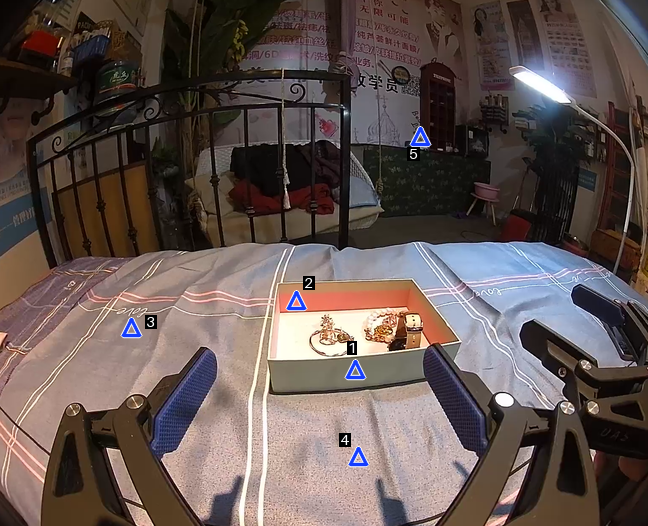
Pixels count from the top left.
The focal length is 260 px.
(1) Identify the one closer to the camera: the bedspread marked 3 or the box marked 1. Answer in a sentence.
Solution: Comparing the bedspread marked 3 and the box marked 1, the smaller distance from the camera belongs to the box.
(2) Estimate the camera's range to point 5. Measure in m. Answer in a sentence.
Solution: Along the camera's viewing axis, point 5 is 2.692 m out.
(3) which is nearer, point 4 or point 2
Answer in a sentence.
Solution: Comparing point 4 with point 2, the nearer to the camera is point 4.
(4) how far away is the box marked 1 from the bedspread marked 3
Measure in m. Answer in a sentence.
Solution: The box marked 1 lies at a distance from the bedspread marked 3 of about 0.331 m.
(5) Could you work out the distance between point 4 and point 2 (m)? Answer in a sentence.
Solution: Taking depth into account, point 4 and point 2 are 0.231 m apart.
